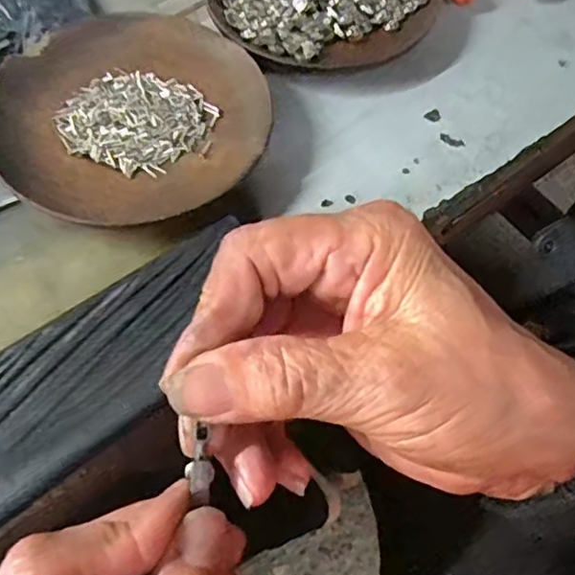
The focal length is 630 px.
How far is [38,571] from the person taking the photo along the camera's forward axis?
146 millimetres

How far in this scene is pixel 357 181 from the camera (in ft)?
0.887

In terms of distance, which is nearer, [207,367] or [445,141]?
[207,367]

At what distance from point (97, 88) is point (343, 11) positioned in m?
0.120

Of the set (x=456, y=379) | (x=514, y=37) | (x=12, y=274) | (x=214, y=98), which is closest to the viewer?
(x=456, y=379)

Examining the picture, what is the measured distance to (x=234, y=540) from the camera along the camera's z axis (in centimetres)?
17.4

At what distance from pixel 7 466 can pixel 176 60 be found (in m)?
0.183

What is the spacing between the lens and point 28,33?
294mm

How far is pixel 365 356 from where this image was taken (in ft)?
0.525

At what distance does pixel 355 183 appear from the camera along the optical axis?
10.61 inches

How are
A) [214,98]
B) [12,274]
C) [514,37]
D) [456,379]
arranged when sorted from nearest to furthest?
[456,379] < [12,274] < [214,98] < [514,37]

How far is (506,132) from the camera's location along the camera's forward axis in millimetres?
281

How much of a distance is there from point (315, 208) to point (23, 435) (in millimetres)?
138

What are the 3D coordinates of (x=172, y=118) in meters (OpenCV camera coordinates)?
(-0.049, -0.073, 0.272)

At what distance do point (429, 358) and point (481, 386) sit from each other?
0.60 inches

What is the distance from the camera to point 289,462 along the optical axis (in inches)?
7.35

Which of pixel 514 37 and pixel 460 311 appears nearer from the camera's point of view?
pixel 460 311

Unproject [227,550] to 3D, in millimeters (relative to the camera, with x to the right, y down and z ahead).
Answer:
(-16, 69, 169)

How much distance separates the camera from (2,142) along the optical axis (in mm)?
259

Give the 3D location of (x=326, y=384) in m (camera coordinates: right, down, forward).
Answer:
(0.010, 0.024, 0.157)

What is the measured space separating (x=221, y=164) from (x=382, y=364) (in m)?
0.135

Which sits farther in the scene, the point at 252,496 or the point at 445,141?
the point at 445,141
